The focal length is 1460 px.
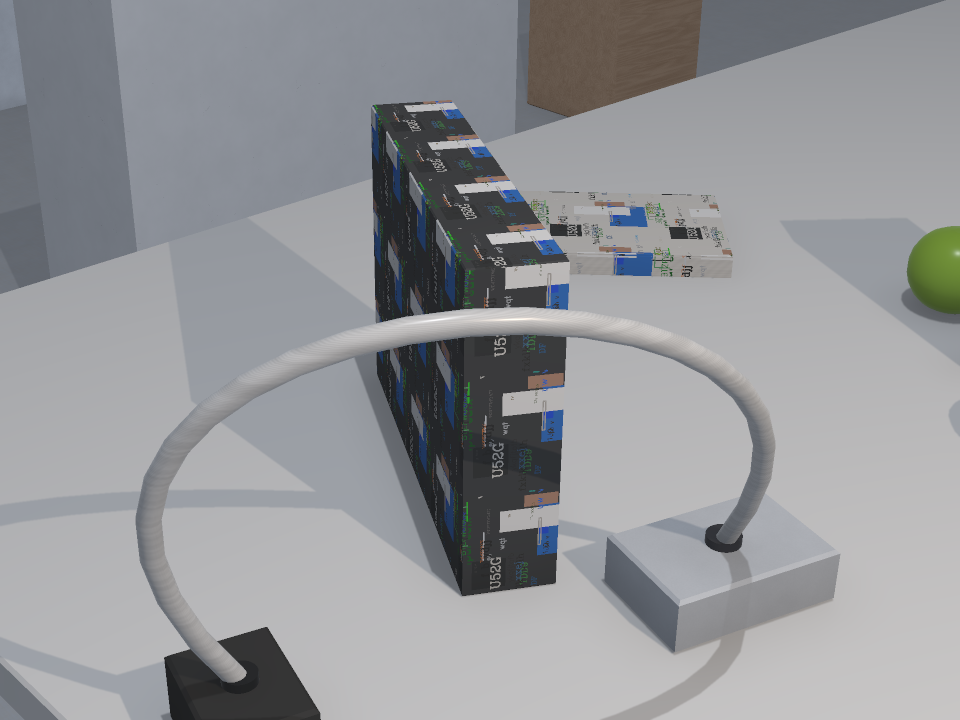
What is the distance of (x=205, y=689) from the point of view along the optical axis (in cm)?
67.1

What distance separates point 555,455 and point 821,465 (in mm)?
235

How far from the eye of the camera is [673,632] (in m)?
0.754

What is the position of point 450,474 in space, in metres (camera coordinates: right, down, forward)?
(-0.016, 0.062, 0.797)

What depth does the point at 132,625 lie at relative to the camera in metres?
0.775

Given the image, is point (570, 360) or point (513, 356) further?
point (570, 360)

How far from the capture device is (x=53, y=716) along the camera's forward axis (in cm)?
71.7

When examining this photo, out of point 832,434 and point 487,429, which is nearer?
point 487,429

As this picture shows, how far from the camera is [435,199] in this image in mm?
790

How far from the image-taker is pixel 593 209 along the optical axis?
4.126 ft

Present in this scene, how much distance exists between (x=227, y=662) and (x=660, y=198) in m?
0.733

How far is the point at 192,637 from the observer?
64.4cm

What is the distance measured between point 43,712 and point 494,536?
0.246 meters

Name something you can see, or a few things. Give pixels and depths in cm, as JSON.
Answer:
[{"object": "book", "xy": [636, 233], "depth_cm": 121.2}]

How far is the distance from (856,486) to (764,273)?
32.0 centimetres

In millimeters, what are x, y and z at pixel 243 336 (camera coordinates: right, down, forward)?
(-174, -17, 1076)

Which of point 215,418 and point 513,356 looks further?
point 513,356

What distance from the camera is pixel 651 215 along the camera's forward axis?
1.247 meters
